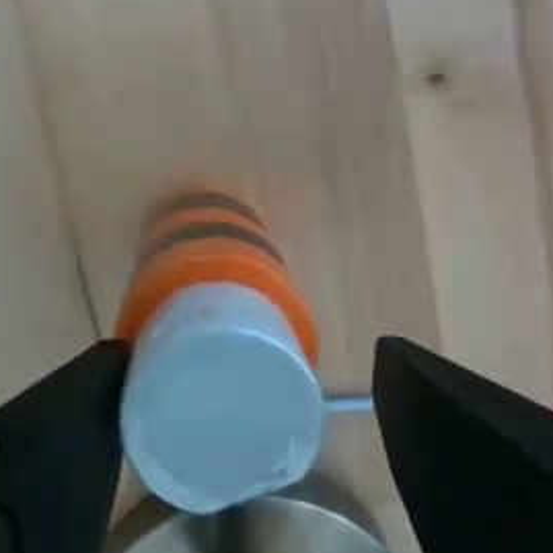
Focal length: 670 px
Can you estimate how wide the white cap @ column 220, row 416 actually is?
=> Somewhere near 26 mm.
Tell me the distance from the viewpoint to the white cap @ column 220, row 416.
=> The depth is 90 mm.
